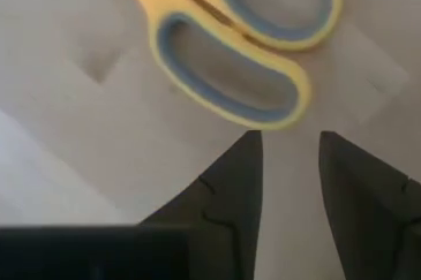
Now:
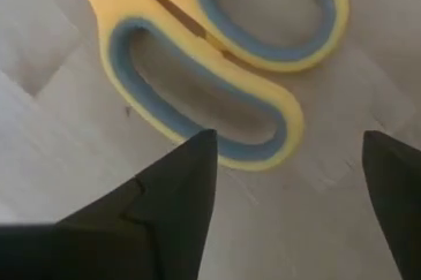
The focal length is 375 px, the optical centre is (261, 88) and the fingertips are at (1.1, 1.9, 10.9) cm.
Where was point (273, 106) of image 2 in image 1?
[287, 77]
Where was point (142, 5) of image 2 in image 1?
[181, 3]
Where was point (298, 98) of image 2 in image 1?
[306, 70]
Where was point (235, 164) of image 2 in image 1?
[257, 124]
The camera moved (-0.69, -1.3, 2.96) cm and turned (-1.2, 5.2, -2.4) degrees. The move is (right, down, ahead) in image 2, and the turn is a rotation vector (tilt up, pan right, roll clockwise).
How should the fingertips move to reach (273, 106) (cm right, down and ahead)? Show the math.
Same point in image 1: (287, 77)
Lens distortion: small
Corrected for the turn = (287, 77) rotated by (1.2, -5.2, 2.4) degrees = (254, 70)
Shift in y = 70 − 106 = -36 px
Pixels from centre = 70 − 88 = -18 px
Depth = (focal length × move down − pixels from centre × move ahead) / shift = (375 × (-1.3) − (-18) × 2.96) / (-36) = (-487.5 − (-53.28)) / (-36) = -434.22 / (-36) = 12.1 cm
Right of the camera = (x − centre x) × depth / focal length = (273 − 261) × 12.1 / 375 = 0.4 cm
Down from the camera = (y − centre y) × depth / focal length = (106 − 88) × 12.1 / 375 = 0.6 cm
From the fingertips = (right, down, depth) − fingertips = (0.4, 0.6, 12.1) − (1.1, 1.9, 10.9) = (-0.7, -1.3, 1.2) cm
Between the fingers? no
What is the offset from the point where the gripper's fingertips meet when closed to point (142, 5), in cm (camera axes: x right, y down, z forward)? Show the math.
Same point in image 1: (181, 3)
Lens distortion: small
Corrected for the turn = (181, 3) rotated by (1.2, -5.2, 2.4) degrees = (148, -12)
Shift in y = -12 − 5 = -17 px
Pixels from centre = -12 − 88 = -100 px
Depth = (focal length × move down − pixels from centre × move ahead) / shift = (375 × (-1.3) − (-100) × 2.96) / (-17) = (-487.5 − (-296)) / (-17) = -191.5 / (-17) = 11.3 cm
Right of the camera = (x − centre x) × depth / focal length = (142 − 261) × 11.3 / 375 = -3.6 cm
Down from the camera = (y − centre y) × depth / focal length = (5 − 88) × 11.3 / 375 = -2.5 cm
From the fingertips = (right, down, depth) − fingertips = (-3.6, -2.5, 11.3) − (1.1, 1.9, 10.9) = (-4.7, -4.4, 0.4) cm
Between the fingers? no
